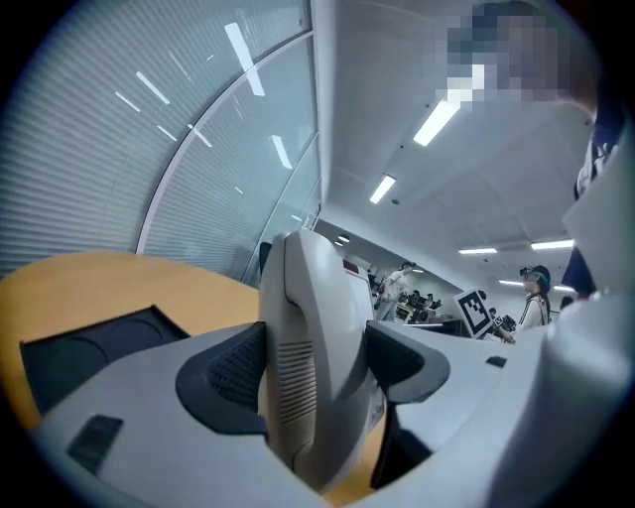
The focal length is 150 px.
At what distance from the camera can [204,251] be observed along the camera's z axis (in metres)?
0.825

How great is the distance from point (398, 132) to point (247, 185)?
288.1 cm

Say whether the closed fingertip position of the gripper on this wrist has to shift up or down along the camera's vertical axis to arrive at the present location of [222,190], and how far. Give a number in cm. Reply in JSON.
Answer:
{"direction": "up", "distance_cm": 41.0}

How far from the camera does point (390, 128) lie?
6.929 ft

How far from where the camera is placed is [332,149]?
2.594m

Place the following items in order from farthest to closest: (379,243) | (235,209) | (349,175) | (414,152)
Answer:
(379,243) > (349,175) > (414,152) > (235,209)

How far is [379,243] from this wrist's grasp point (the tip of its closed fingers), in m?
5.178

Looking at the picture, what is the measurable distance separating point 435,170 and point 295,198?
10.013 ft

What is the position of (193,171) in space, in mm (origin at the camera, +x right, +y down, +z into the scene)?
(-557, -367, 517)

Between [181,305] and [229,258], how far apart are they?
86.7 cm

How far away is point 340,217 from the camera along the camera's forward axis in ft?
16.197

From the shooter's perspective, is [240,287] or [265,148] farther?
[265,148]

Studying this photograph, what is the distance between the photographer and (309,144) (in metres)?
1.533

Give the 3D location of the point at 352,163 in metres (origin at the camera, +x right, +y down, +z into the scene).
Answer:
(0.928, -2.299, 3.492)

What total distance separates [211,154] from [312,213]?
124.02 inches

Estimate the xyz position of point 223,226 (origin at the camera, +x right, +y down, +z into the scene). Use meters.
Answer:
(-0.629, -0.170, 0.912)

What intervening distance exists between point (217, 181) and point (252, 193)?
37.8cm

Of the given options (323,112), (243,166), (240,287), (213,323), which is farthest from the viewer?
(323,112)

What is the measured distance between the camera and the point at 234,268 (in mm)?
1281

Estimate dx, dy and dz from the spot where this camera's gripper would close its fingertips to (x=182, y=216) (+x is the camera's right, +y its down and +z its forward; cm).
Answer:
(-65.2, -22.2, 45.5)

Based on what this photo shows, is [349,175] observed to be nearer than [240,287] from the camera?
No

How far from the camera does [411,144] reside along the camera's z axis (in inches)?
88.01

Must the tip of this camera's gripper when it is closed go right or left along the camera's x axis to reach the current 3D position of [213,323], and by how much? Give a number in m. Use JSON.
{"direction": "left", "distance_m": 0.307}

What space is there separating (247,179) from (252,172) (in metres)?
0.063

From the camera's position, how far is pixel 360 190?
14.695ft

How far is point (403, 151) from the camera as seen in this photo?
249.7 centimetres

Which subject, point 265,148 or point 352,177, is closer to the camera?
point 265,148
